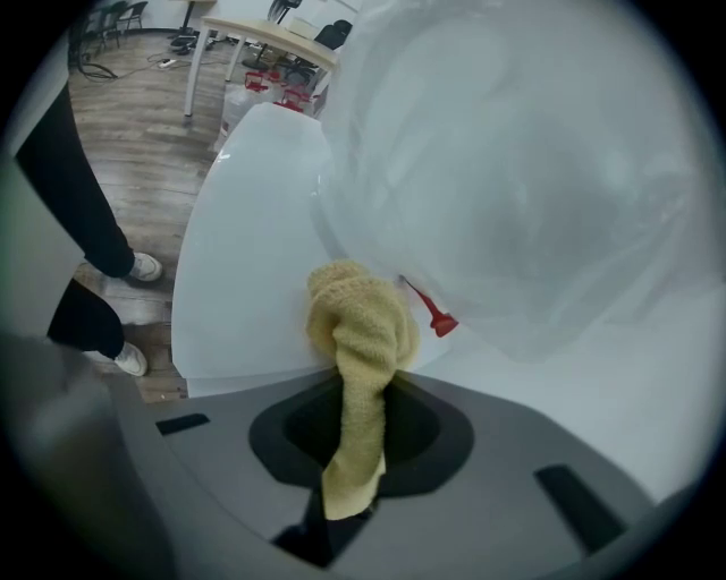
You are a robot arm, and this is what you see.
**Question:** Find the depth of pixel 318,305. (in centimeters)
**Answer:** 9.2

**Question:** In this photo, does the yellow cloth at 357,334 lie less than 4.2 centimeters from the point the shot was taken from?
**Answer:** no

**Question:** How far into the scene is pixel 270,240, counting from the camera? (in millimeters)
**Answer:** 92

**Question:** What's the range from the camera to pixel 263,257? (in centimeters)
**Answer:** 9.0

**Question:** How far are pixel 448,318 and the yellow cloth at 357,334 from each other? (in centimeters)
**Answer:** 6.1

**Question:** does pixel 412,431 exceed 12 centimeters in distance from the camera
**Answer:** no

